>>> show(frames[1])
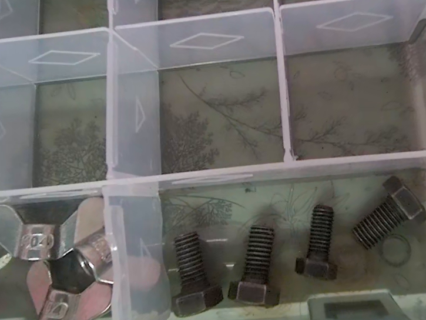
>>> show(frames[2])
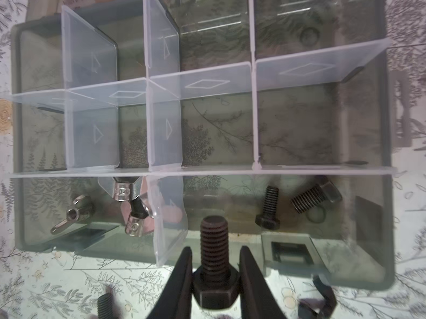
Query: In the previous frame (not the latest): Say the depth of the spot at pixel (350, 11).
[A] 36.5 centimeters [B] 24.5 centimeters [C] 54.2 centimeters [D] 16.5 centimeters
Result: D
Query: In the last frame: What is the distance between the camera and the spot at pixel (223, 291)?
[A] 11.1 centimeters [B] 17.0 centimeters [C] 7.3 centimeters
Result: C
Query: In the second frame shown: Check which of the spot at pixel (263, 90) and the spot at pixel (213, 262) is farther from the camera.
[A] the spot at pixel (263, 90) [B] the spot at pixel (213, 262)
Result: A
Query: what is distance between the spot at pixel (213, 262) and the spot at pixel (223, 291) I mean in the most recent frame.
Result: 1.1 centimeters
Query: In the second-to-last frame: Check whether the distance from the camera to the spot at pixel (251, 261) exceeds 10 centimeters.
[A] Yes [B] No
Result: A
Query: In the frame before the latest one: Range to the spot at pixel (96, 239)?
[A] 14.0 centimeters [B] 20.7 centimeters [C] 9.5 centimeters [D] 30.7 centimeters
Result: B
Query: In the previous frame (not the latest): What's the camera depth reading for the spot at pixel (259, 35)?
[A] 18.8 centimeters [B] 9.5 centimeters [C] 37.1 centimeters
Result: A
